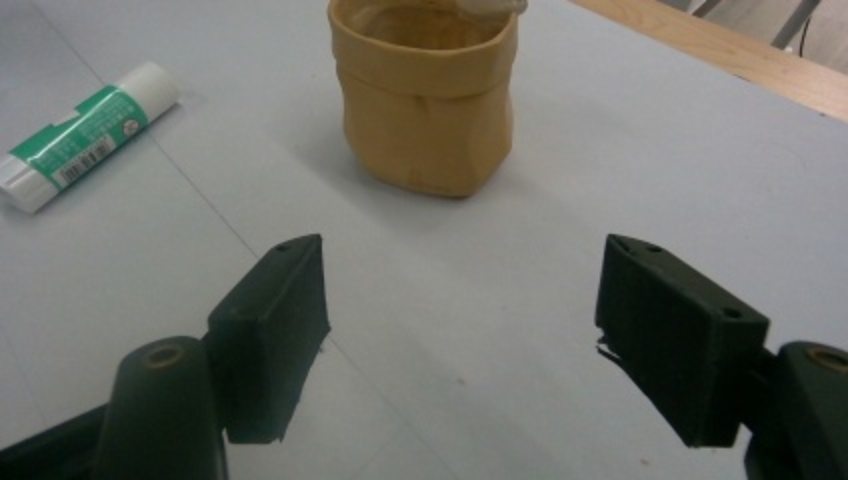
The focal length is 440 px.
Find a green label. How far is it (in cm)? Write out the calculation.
Position in the image: (75, 143)
Endpoints: (36, 169), (134, 104)
Span in the image = sqrt((134 - 36)^2 + (169 - 104)^2) = 118 px
Real span ≈ 5.4 cm
Depth = focal length * real span / span in the image = 440 * 5.4 / 118 = 20.1 cm
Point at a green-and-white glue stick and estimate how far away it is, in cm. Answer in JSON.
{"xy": [45, 165], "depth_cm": 19.7}
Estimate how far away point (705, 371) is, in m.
0.071
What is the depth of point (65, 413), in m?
0.155
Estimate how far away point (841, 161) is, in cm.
23.5
